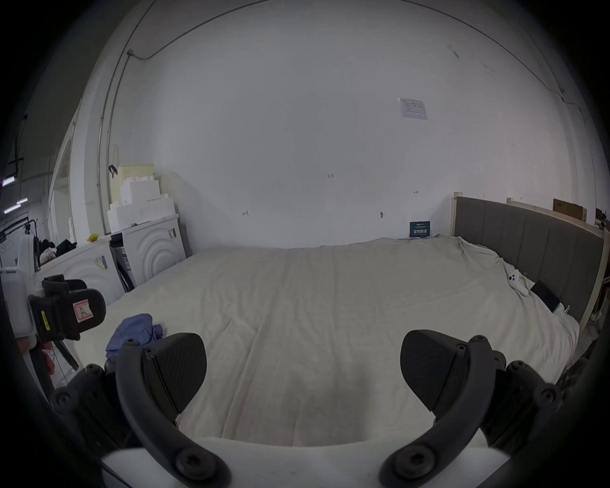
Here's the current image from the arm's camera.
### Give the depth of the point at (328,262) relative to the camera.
91.7 centimeters.

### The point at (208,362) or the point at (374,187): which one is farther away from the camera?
The point at (374,187).

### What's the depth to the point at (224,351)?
39.6 centimeters.

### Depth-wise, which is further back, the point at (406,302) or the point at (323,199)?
The point at (323,199).

